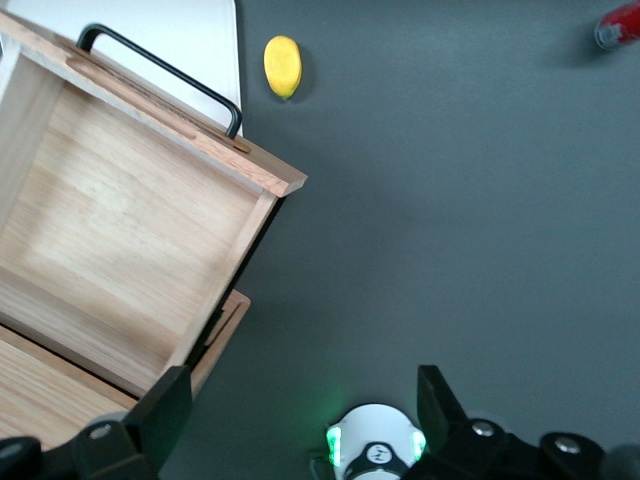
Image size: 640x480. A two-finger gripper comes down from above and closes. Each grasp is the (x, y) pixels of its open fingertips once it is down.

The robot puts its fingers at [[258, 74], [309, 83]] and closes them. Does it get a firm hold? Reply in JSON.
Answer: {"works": true}

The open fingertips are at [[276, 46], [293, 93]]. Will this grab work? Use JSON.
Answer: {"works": false, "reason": "too_narrow"}

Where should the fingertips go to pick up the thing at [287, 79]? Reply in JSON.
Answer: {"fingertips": [[261, 70], [308, 70]]}

